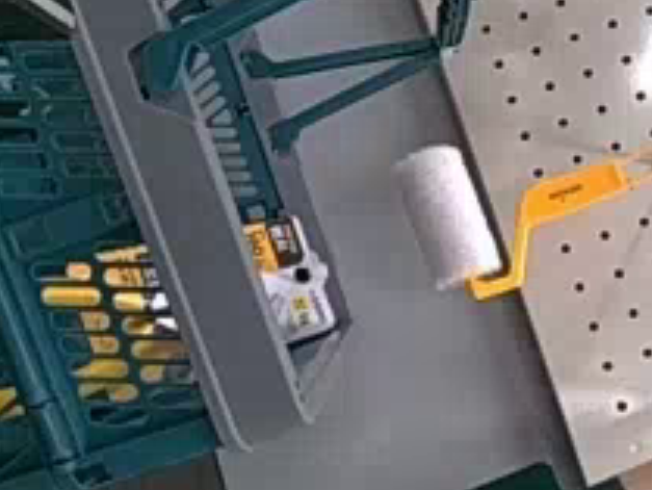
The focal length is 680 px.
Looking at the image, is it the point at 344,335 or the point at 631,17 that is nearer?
the point at 344,335

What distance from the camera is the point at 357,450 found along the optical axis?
19.96 inches

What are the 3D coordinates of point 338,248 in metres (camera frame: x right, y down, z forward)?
(0.011, 0.003, 0.535)

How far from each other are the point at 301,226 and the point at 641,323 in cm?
24.4

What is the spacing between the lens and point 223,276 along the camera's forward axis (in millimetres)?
224

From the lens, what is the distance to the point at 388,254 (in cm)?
52.5

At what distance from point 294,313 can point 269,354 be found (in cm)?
16.4

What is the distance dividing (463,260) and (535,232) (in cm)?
11.6

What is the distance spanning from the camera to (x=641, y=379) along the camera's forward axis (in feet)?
1.445

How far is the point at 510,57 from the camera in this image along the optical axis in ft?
1.632

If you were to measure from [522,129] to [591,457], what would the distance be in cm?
23.9

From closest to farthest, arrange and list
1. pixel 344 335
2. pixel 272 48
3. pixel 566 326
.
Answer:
pixel 344 335 → pixel 566 326 → pixel 272 48

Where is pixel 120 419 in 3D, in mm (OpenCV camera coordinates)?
(-74, 64, 252)

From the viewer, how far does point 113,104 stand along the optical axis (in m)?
0.228

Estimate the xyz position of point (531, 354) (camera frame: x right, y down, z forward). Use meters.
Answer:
(0.154, 0.082, 0.487)

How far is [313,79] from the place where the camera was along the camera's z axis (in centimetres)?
56.1

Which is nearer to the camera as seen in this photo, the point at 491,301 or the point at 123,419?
the point at 123,419

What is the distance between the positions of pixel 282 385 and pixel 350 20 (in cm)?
41.0

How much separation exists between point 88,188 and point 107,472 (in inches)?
3.92

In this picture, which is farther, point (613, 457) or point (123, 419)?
point (613, 457)

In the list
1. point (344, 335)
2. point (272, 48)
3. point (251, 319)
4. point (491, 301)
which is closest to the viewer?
point (251, 319)

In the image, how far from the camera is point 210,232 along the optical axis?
0.732 ft

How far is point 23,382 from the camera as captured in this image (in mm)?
239
